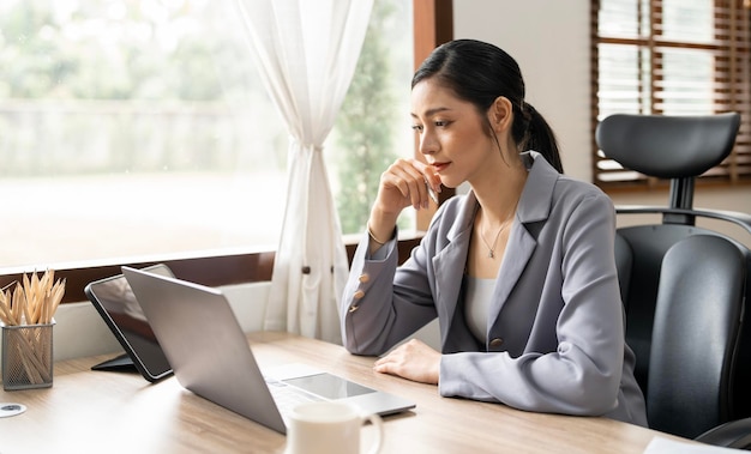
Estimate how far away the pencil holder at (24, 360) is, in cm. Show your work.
Opposite edges: (27, 325), (27, 390)
Real size ~ 12.4 cm
Size in the image = 390 - 325 = 65 px
Focal length ~ 950 px
Depth = focal length * real size / size in the image = 950 * 12.4 / 65 = 181.2 cm
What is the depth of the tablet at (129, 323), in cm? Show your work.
Opposite edges: (153, 264), (153, 382)
Real size ~ 24.3 cm
Size in the image = 382 - 264 = 118 px
Depth = focal length * real size / size in the image = 950 * 24.3 / 118 = 195.6 cm
